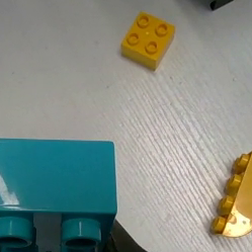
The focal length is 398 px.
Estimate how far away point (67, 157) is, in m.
0.10
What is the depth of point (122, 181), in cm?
31.4
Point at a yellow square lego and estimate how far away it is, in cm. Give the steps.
Position in the image: (147, 40)
Edge pixels: (136, 62), (159, 18)
Span in pixels = sqrt((159 - 136)^2 + (62 - 18)^2) = 50 px
Actual span: about 3.7 cm
Distance from the camera = focal length * actual span / span in pixels = 398 * 3.7 / 50 = 29.5 cm
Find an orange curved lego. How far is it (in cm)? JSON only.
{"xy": [242, 193], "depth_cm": 26.8}
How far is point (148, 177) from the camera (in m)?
0.31
